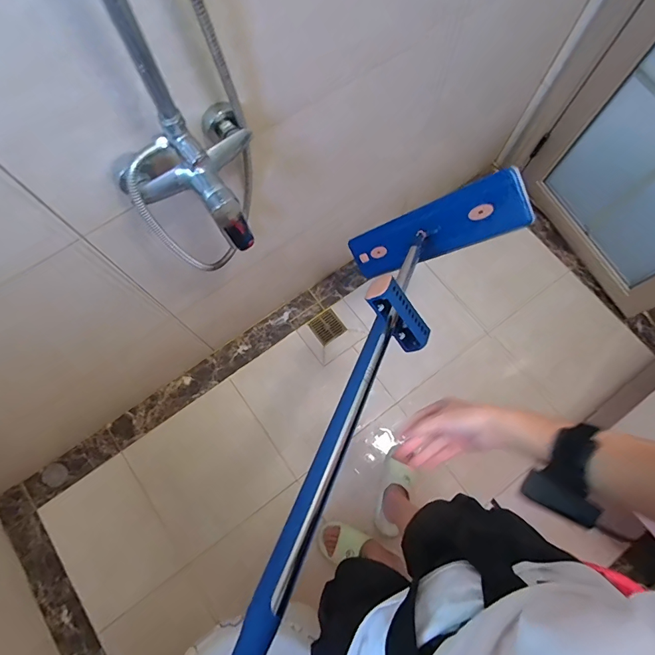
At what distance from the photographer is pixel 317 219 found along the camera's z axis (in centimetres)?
137.4

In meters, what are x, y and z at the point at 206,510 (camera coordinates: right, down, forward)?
(-0.347, 0.526, 1.164)

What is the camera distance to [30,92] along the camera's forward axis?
428 mm

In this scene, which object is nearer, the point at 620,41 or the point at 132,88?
the point at 132,88

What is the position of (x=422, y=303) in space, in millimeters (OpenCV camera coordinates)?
(323, -81, 1382)

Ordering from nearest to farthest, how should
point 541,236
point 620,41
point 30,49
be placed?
point 30,49
point 620,41
point 541,236

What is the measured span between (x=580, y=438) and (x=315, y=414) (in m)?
0.93

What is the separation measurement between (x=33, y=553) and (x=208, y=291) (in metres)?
0.86

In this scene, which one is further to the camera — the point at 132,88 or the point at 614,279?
the point at 614,279

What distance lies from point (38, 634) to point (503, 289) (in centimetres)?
161.8

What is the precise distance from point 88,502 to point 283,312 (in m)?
0.80

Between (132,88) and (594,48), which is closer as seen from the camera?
(132,88)

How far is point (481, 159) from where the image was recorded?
1.44 m

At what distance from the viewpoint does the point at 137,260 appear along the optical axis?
0.74m

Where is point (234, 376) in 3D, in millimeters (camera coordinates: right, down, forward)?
(-297, 156, 1289)

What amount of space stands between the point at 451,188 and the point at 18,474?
1.67m

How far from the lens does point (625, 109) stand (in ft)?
3.72

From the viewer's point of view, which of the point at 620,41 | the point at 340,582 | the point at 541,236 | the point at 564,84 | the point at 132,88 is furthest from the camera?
the point at 541,236

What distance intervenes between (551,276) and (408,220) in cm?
80.3

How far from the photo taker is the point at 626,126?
1.15m

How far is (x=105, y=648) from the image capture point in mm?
1020

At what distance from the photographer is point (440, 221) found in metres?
0.79

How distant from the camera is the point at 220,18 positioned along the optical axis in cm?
49.1
